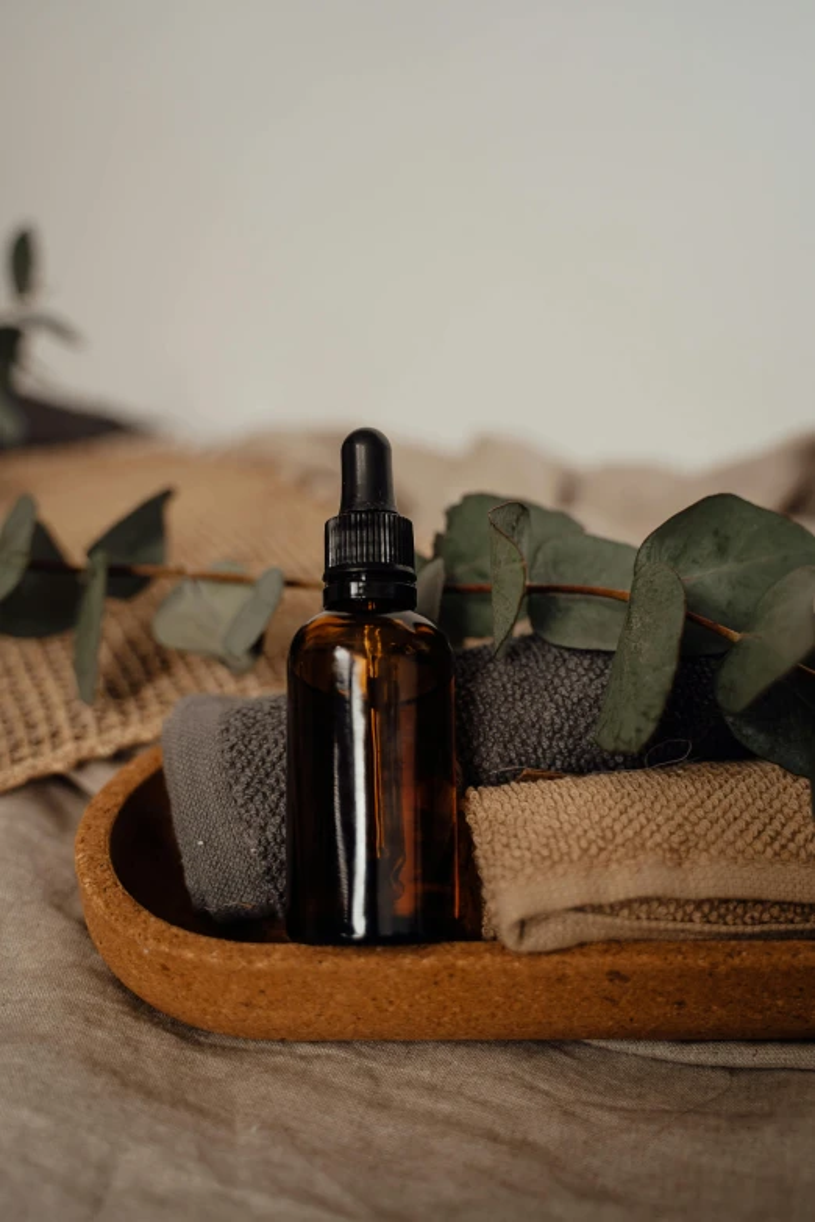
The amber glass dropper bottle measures 3 cm across.
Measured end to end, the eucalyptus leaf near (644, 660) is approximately 4 cm.
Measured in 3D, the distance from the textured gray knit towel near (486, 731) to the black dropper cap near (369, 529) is 6 cm.
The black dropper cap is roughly 2 cm across.
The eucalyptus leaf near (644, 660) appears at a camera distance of 22 cm.
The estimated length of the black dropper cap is 4 cm.
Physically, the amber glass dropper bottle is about 11 cm in length.
